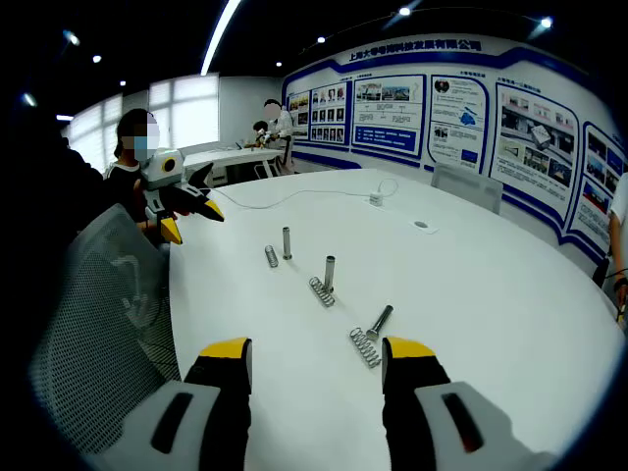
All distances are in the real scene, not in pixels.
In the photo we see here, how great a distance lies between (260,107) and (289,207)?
457.4 centimetres

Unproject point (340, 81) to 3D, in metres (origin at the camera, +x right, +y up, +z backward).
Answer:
(0.348, 2.534, -2.536)

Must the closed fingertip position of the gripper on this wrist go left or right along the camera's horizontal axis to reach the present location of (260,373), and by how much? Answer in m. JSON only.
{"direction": "left", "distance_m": 0.065}

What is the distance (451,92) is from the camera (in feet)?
4.441

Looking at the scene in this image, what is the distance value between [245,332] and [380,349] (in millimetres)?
165

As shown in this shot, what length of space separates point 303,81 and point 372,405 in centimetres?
456.8

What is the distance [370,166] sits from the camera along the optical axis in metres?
2.722

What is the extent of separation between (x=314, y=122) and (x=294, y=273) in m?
3.825

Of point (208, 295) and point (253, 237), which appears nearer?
point (208, 295)

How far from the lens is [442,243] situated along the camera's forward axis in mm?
440

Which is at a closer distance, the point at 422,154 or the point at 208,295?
the point at 208,295

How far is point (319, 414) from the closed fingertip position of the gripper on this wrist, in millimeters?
104

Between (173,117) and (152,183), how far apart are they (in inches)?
175.78

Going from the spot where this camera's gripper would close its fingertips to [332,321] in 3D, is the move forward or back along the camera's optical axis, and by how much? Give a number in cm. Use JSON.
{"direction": "forward", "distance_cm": 12.7}

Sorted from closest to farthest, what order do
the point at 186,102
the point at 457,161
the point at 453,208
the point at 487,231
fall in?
the point at 487,231 → the point at 453,208 → the point at 457,161 → the point at 186,102

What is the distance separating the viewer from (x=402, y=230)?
49.1cm

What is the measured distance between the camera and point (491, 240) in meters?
0.468

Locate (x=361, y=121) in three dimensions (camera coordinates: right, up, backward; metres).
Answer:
(0.618, 1.720, -2.532)

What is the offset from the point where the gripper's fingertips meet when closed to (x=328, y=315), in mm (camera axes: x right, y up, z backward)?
(10, -34, -136)

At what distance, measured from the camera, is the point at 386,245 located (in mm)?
424

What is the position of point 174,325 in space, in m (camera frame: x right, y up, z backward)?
(-0.199, -0.115, -0.220)

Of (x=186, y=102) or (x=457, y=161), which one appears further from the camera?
(x=186, y=102)

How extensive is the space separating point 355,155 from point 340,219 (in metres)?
2.696

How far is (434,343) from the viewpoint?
213 millimetres

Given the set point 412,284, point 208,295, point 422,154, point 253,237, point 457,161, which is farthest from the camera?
point 422,154

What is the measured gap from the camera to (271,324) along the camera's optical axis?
0.245 metres

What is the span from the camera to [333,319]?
25.6 centimetres
